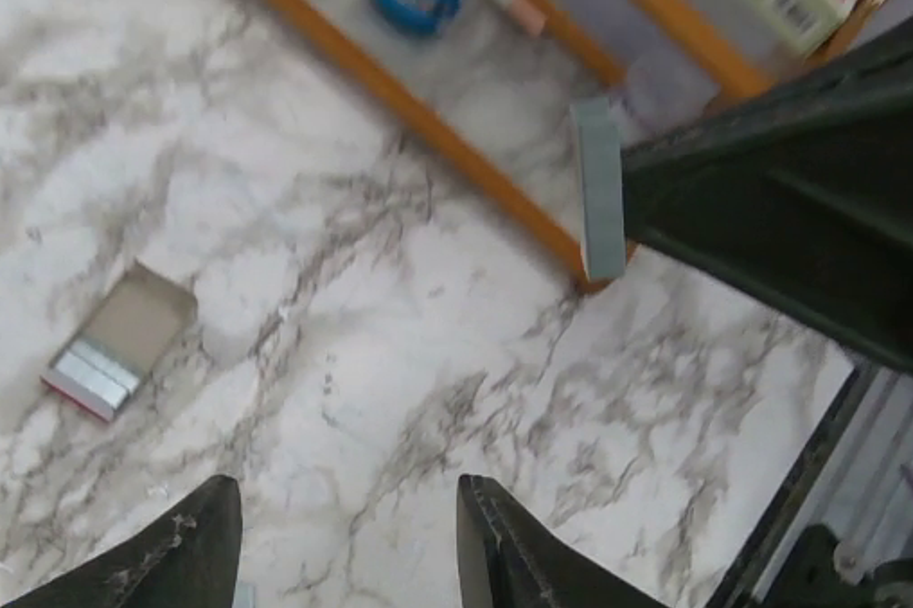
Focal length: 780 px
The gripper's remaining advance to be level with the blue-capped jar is 43.1cm.
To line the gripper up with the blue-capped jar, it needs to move 3.2cm right.
